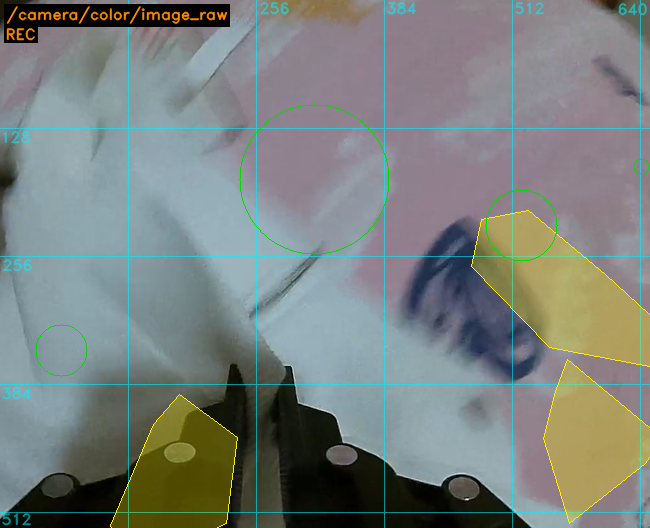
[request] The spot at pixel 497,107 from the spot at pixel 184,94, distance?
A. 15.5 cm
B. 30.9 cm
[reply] B. 30.9 cm
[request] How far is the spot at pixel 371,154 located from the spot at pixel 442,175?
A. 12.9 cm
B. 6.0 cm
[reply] B. 6.0 cm
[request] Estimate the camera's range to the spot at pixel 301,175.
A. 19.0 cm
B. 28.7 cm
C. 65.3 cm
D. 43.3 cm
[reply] B. 28.7 cm
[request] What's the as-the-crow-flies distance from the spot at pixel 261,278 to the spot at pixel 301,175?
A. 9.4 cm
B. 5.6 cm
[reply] A. 9.4 cm
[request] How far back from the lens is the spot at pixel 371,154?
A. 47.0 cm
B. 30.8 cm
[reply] B. 30.8 cm
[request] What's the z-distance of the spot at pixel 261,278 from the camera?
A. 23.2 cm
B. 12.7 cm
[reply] A. 23.2 cm
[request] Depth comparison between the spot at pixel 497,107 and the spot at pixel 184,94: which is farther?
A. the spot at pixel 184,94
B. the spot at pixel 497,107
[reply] B. the spot at pixel 497,107
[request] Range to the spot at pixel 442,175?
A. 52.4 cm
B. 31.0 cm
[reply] B. 31.0 cm
